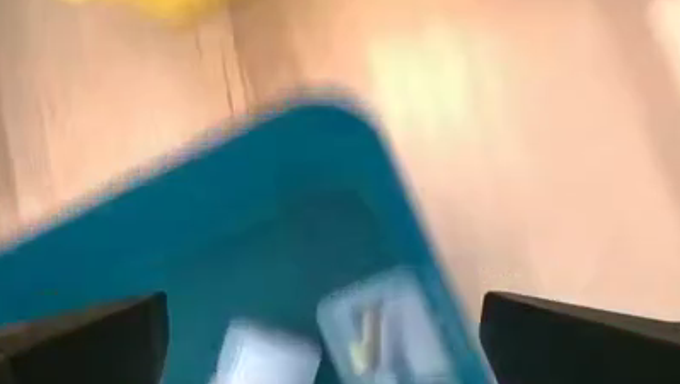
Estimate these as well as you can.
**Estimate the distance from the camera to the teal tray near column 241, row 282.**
Approximately 20.6 centimetres.

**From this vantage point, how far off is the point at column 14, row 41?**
Approximately 23.8 centimetres.

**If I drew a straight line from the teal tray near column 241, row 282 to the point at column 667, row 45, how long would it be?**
Approximately 16.9 centimetres.

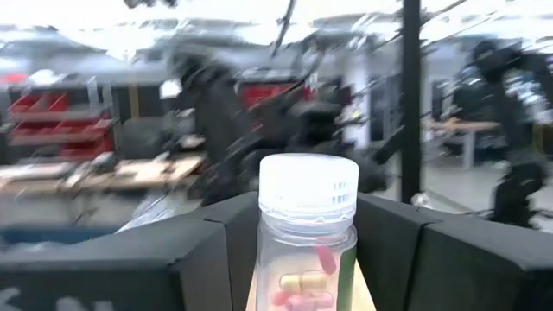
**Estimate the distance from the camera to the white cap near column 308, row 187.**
Approximately 8.3 centimetres.

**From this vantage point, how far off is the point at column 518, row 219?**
Approximately 57.4 centimetres.

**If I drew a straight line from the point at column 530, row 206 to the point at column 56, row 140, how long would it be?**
Approximately 449.6 centimetres.

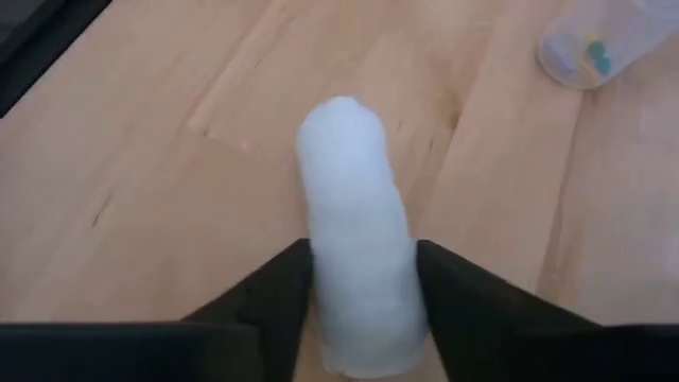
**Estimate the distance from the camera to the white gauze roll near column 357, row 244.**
Approximately 9.7 centimetres.

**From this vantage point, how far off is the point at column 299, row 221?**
Approximately 11.4 centimetres.

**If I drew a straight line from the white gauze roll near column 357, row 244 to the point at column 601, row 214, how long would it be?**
Approximately 9.6 centimetres.

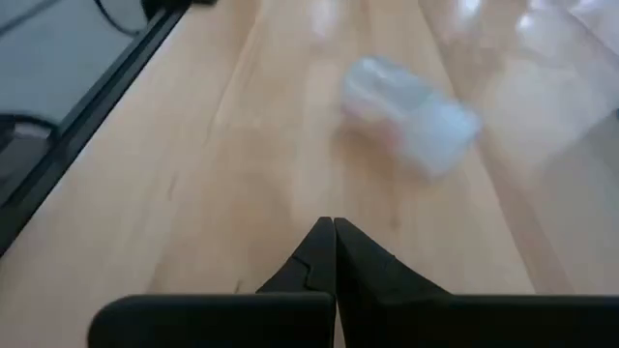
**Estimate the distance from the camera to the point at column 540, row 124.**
Approximately 17.6 centimetres.

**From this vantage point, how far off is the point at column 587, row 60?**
Approximately 22.7 centimetres.

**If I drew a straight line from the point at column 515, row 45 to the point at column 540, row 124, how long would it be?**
Approximately 9.8 centimetres.

